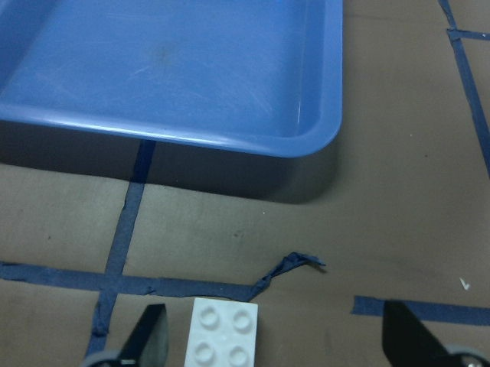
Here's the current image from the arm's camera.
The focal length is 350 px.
**If the end effector travels 19 cm straight along where it's pointed, does it stop short of the tray at pixel (x=240, y=76)?
1) No
2) Yes**
1) No

**Tell me the sideways offset of the block at pixel (x=223, y=325) relative to the end effector.
1) right 2.3 cm
2) left 2.3 cm**
2) left 2.3 cm

**Across and up/down, how far is the tray at pixel (x=240, y=76) from where the TCP is pointing?
1) left 1.7 cm, up 13.2 cm
2) left 1.7 cm, down 13.2 cm**
1) left 1.7 cm, up 13.2 cm

**What's the distance to the block at pixel (x=223, y=325) from the camera position?
1) 31.7 cm
2) 17.1 cm
3) 58.8 cm**
2) 17.1 cm

